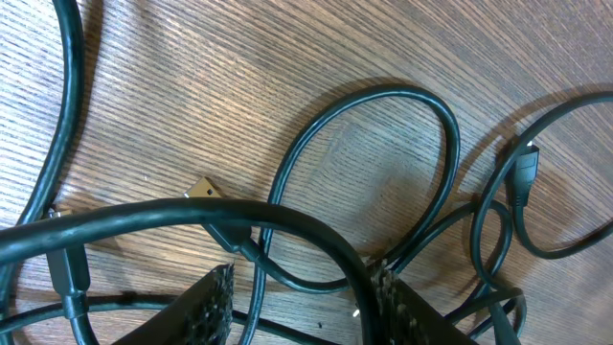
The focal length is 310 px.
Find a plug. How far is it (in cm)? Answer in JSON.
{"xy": [520, 177], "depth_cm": 17.4}
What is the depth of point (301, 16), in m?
0.115
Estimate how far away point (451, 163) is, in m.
0.163
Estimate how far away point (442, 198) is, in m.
0.171
